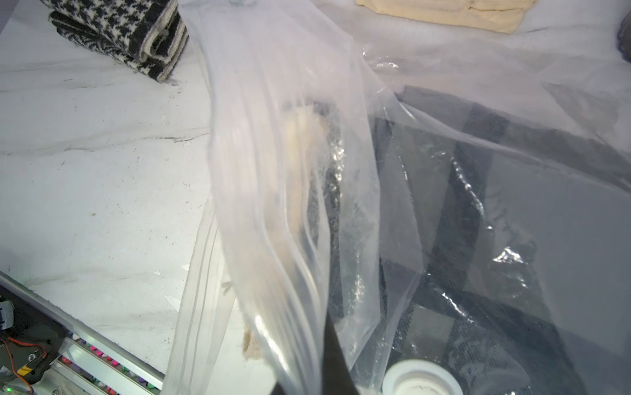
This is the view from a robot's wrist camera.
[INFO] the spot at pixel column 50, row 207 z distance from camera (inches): 13
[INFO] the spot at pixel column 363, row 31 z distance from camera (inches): 13
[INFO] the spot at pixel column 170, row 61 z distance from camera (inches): 13
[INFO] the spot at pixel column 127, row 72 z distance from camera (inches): 14
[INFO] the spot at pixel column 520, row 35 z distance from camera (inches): 12
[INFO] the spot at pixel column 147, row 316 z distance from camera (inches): 12
